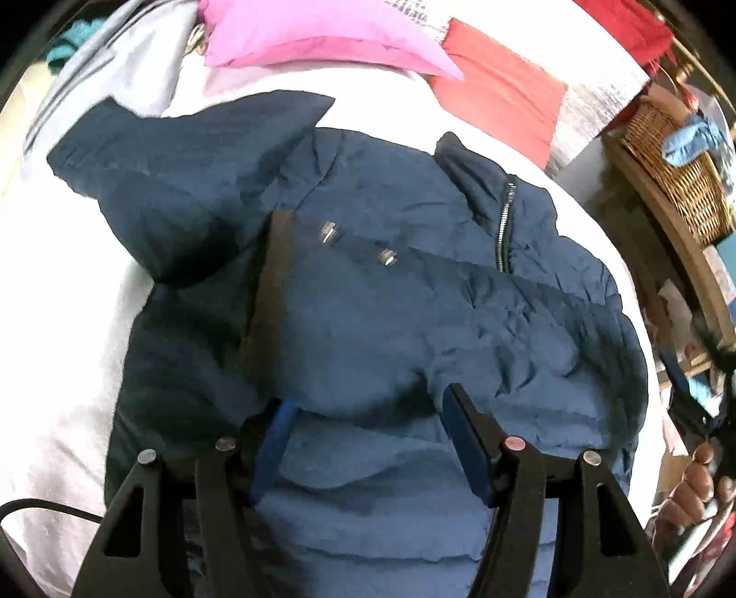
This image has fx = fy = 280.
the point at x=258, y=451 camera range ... 69 millimeters
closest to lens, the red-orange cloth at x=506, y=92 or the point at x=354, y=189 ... The point at x=354, y=189
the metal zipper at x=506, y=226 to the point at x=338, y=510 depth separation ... 145 millimeters
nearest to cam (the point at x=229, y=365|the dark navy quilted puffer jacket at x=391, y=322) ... The point at x=229, y=365
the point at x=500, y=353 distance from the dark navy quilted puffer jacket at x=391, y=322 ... 80 millimeters
